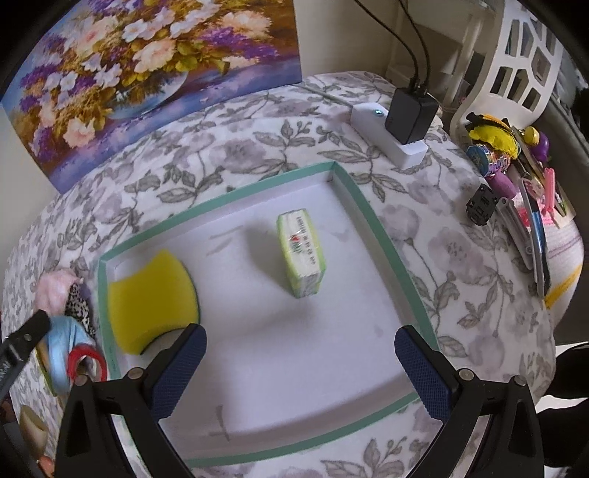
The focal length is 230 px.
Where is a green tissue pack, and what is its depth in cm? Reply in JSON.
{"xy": [302, 254], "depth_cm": 14.1}
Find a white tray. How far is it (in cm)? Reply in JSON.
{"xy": [353, 191], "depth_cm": 20.9}
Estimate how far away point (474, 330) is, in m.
0.175
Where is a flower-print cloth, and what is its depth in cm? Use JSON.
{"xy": [258, 147], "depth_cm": 26.5}
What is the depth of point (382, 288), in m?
0.195
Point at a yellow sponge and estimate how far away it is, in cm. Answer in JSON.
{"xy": [151, 298], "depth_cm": 16.7}
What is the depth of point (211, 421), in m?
0.155
